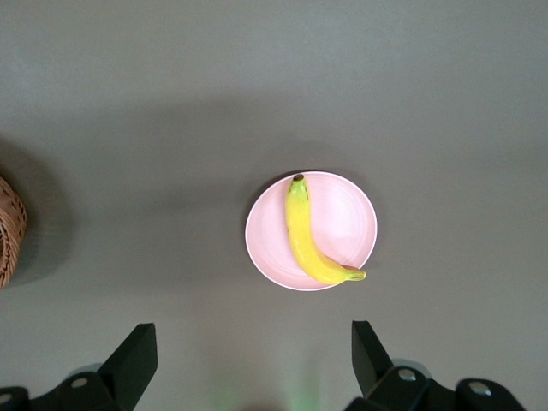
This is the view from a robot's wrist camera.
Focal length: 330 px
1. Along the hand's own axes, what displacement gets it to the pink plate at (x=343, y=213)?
Shift 11.8 cm right, 0.9 cm up and 34.9 cm forward.
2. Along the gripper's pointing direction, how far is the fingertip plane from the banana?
Estimated 34.4 cm.
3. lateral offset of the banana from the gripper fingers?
My estimate is 8.6 cm right.
